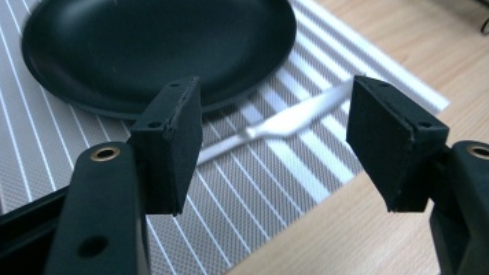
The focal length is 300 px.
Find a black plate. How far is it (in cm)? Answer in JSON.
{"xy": [158, 19], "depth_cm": 27.2}
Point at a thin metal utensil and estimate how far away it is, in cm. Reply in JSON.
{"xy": [279, 127], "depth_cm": 21.2}
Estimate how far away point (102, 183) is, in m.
0.062
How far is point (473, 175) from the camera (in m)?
0.062
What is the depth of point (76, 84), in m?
0.209
